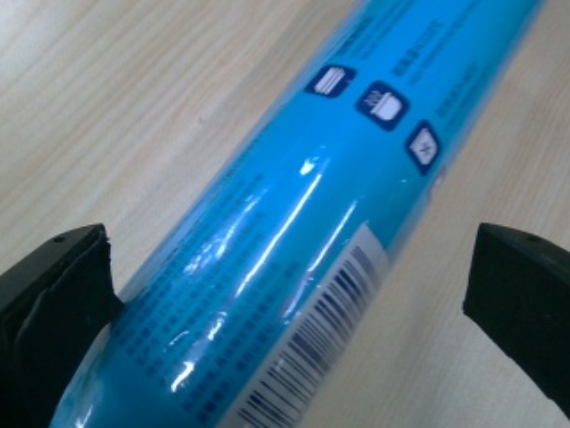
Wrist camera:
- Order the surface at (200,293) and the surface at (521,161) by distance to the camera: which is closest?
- the surface at (200,293)
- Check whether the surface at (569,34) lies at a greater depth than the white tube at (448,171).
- not found
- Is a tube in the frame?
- yes
